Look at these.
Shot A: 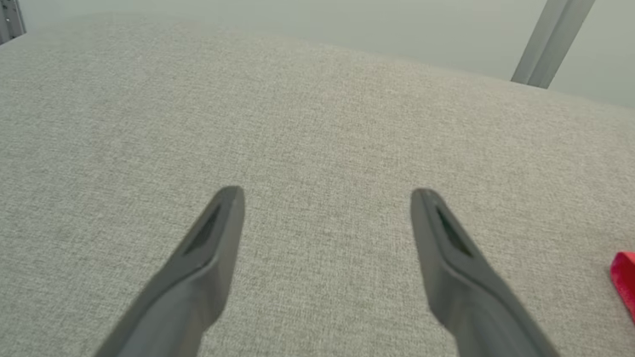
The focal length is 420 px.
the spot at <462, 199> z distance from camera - 0.262 meters
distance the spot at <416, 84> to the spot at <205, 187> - 0.236 meters
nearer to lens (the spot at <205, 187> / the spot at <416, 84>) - The spot at <205, 187>
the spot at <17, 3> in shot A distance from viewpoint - 0.801 meters
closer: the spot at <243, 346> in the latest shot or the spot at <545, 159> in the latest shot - The spot at <243, 346> in the latest shot
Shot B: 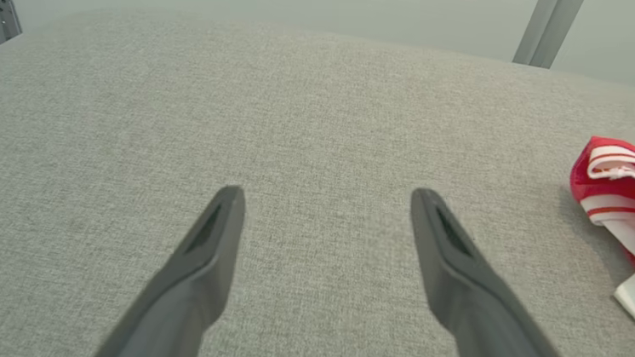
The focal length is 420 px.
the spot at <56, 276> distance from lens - 0.184 meters
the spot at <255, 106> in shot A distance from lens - 0.312 meters
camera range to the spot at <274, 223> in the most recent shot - 0.217 meters
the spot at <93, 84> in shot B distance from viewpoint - 0.305 meters
